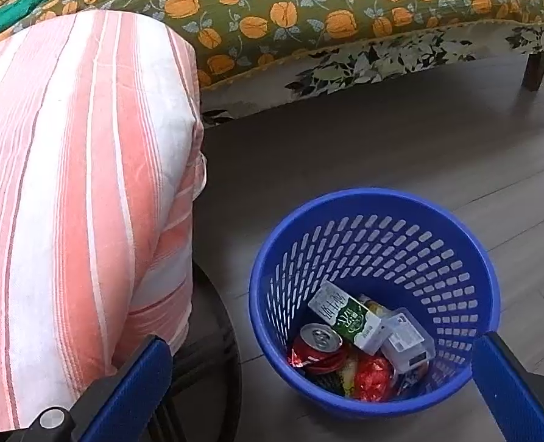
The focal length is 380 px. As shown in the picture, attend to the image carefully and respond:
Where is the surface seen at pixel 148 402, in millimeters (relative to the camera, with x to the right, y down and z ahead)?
(-38, 52, 96)

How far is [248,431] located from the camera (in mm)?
512

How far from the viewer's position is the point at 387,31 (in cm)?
52.7

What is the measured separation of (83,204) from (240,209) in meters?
0.601

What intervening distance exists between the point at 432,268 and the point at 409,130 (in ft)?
1.670

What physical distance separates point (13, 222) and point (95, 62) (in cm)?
16.5

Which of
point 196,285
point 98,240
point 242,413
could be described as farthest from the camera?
point 196,285

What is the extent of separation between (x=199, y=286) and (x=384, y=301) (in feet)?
1.060

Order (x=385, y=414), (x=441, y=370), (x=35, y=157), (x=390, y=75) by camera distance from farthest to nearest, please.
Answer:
(x=390, y=75)
(x=441, y=370)
(x=385, y=414)
(x=35, y=157)

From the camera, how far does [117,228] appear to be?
0.148 meters

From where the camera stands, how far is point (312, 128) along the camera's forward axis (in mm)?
880

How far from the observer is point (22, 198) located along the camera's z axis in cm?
16.8

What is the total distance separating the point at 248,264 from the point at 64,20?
0.512 metres

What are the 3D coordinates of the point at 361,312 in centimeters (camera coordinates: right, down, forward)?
(11.6, 11.9, 46.8)

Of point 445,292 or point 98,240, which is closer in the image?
point 98,240

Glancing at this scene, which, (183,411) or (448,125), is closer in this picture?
(183,411)

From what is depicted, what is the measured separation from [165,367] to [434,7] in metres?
0.651

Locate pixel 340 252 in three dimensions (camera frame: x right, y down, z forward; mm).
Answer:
(92, 43, 496)

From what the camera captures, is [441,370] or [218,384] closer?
[441,370]

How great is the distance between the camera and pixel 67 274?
0.134 metres

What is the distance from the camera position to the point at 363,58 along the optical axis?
668 mm

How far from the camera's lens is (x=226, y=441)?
1.626ft

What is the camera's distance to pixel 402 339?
45.7 centimetres
